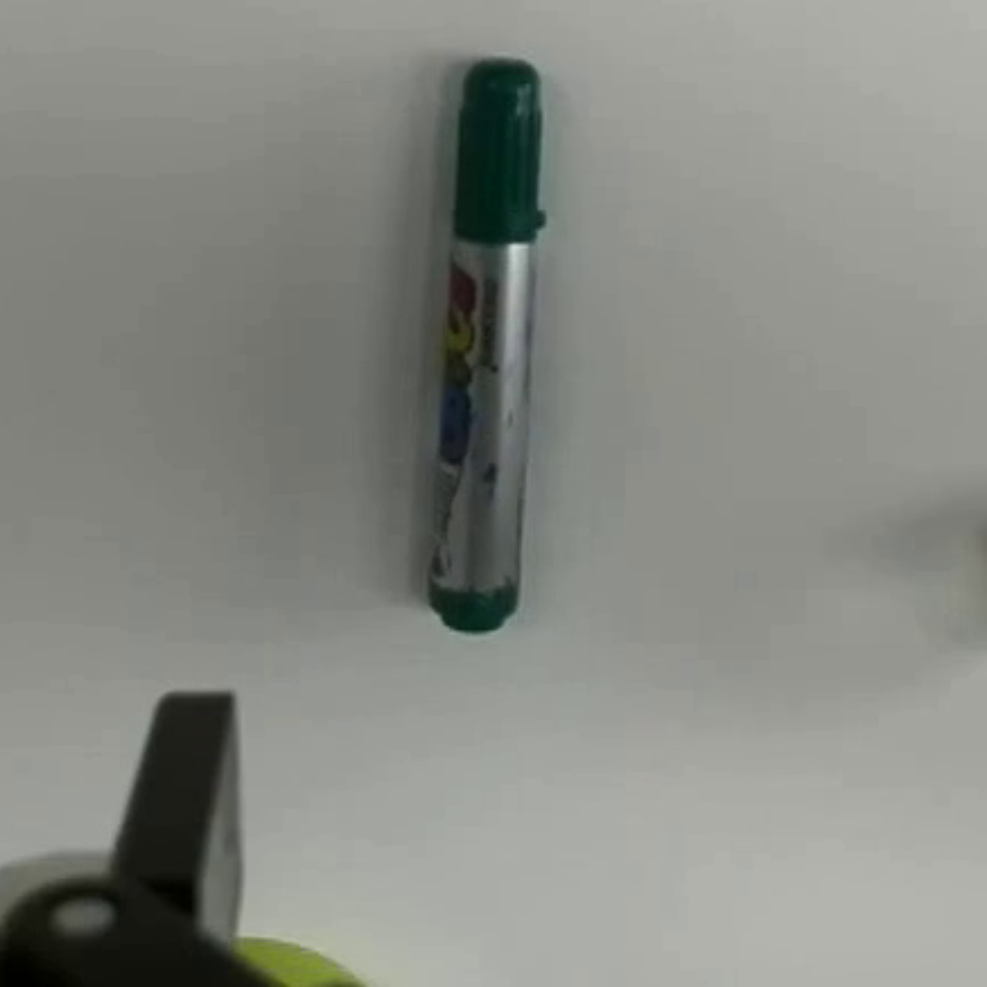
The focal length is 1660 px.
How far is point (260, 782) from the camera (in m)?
0.388
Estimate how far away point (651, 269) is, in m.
0.347
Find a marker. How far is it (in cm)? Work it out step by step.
Pixel: (498, 143)
Edge pixels: (469, 631), (506, 59)
Span in pixels = √((506 − 469)² + (631 − 59)²) = 573 px
True span ≈ 11.8 cm
Depth = focal length × true span / span in pixels = 1660 × 11.8 / 573 = 34.2 cm
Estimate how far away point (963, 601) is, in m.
0.389
